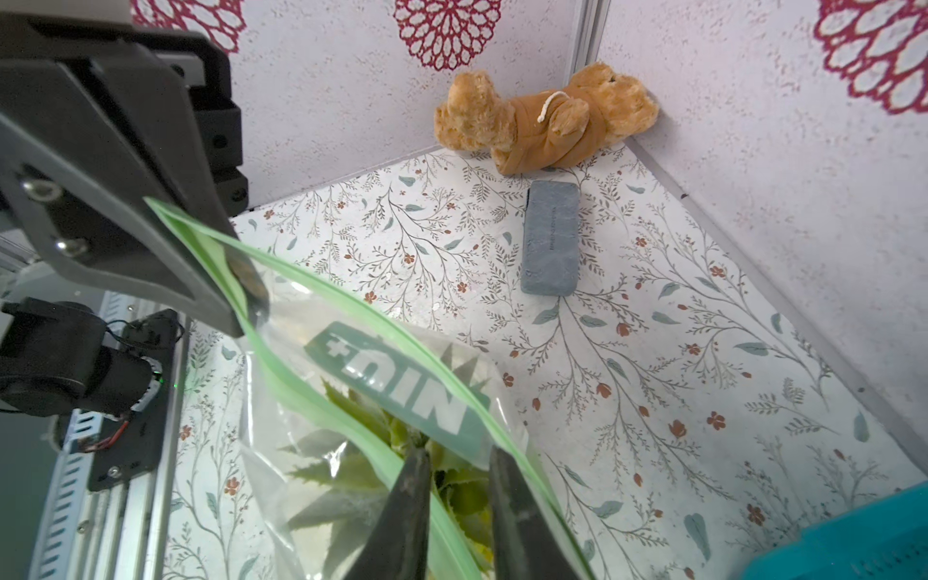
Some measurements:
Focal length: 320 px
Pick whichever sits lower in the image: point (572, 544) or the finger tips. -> point (572, 544)
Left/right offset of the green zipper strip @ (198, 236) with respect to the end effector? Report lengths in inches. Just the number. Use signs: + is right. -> -2.8
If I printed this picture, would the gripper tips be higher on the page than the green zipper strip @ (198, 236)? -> no
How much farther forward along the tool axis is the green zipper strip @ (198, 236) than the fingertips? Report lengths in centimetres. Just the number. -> 2.1
